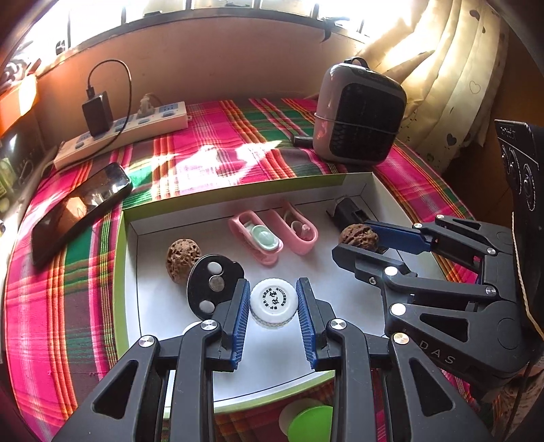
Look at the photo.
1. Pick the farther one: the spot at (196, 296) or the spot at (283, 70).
The spot at (283, 70).
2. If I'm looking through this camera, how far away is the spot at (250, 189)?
16.6 centimeters.
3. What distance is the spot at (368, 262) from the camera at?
11.9 centimeters.
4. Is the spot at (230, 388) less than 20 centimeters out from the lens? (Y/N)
Y.
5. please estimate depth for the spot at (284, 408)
10.0 centimeters.
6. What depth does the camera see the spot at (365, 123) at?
20.7 centimeters.
